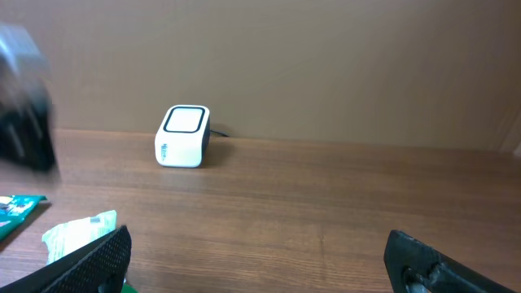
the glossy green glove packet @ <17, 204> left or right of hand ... Left
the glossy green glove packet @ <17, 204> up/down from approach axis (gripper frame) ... Down: 15.8 centimeters
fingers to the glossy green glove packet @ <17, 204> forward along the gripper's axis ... 22.7 centimeters
